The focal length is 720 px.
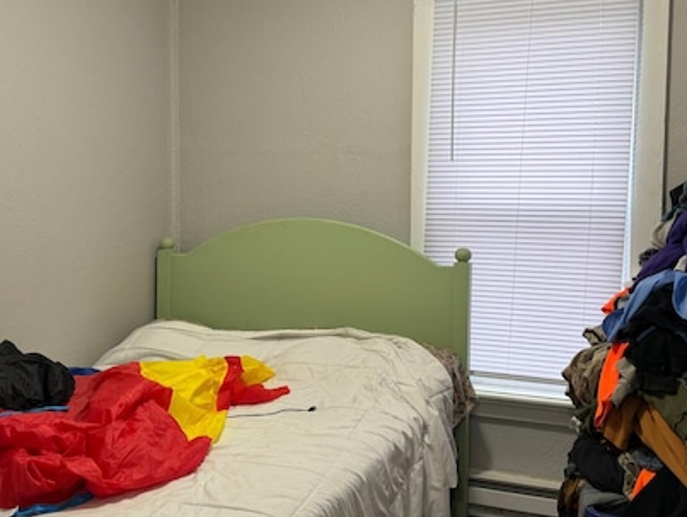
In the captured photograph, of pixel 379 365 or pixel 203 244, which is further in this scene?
pixel 203 244

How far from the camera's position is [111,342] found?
10.4 ft

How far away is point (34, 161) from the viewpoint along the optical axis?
2.69 meters

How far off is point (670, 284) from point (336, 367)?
1.24 meters

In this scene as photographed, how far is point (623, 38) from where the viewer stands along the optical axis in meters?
2.68

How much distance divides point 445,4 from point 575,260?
1165mm

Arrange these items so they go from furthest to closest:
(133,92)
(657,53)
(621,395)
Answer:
(133,92) → (657,53) → (621,395)

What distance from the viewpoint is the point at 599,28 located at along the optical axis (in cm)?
271

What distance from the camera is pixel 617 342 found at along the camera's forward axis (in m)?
2.01

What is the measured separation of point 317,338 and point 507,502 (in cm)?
100

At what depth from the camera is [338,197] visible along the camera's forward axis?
3206 mm

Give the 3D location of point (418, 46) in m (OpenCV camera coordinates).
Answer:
(0.31, -0.88, 2.98)

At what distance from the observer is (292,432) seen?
2.16 meters

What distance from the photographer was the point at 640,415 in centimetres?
189

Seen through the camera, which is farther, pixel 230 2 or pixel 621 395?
pixel 230 2

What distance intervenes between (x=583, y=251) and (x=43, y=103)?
84.2 inches

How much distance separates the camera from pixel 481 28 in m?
2.89

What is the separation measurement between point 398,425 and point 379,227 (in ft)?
3.57

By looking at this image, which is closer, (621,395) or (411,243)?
(621,395)

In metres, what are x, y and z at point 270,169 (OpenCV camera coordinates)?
(-0.34, -0.41, 3.32)

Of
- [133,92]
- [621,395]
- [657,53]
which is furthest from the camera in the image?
[133,92]

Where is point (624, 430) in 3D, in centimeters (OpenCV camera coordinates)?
(74, 45, 192)

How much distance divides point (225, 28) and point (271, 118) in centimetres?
48
